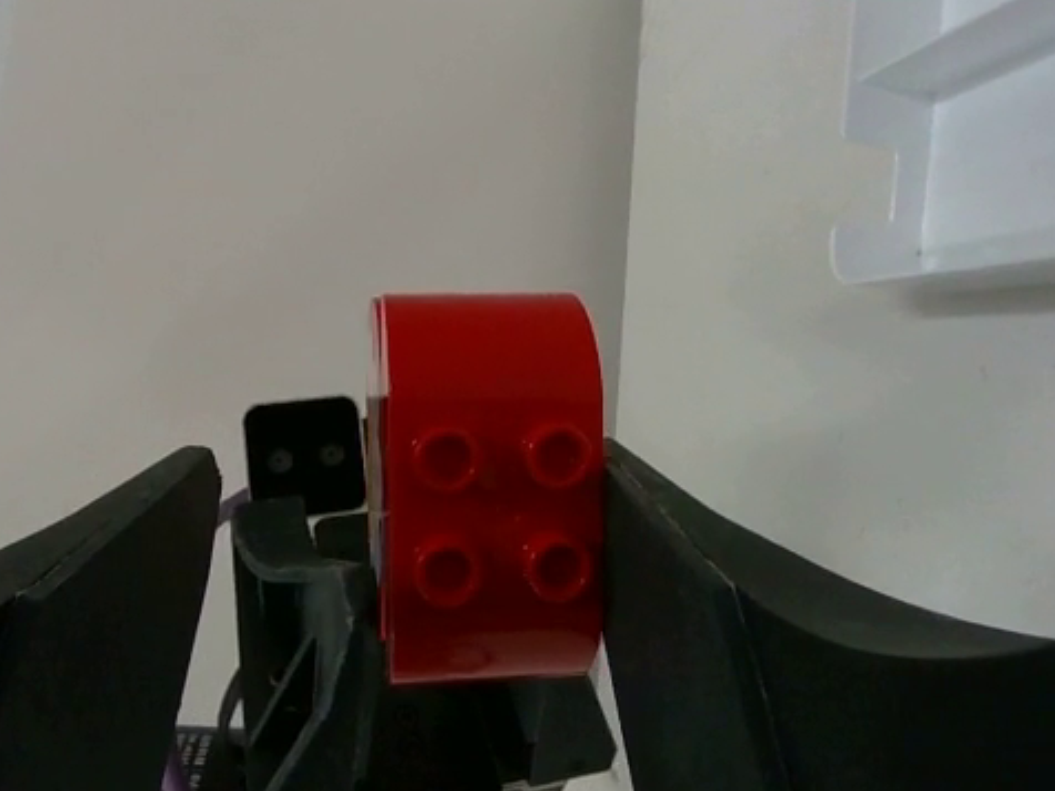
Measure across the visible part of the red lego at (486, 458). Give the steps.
True span: about 5.7 cm
Opposite edges: (486, 295), (486, 676)
Span in pixels = 676 - 295 = 381 px
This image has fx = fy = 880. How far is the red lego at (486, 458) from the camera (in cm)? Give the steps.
Depth = focal length * true span / span in pixels = 880 * 5.7 / 381 = 13.2 cm
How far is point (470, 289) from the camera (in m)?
0.779
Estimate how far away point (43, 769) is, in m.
0.082
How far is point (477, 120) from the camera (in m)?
0.790
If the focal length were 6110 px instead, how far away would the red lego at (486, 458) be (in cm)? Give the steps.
Depth = focal length * true span / span in pixels = 6110 * 5.7 / 381 = 91.4 cm
